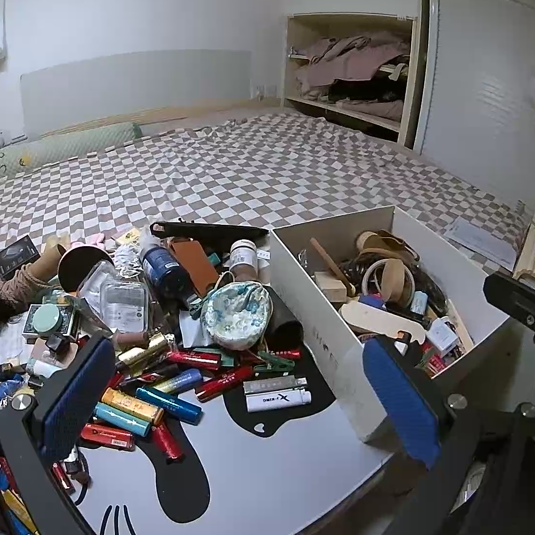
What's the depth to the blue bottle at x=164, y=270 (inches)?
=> 15.9 inches
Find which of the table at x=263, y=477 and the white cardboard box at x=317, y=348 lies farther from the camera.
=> The white cardboard box
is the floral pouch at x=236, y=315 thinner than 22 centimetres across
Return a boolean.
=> True
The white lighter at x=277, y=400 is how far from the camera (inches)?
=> 12.7 inches
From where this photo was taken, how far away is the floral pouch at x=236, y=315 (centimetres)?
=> 39.4 centimetres
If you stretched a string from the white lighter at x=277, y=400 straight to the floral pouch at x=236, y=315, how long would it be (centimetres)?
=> 12.5 centimetres
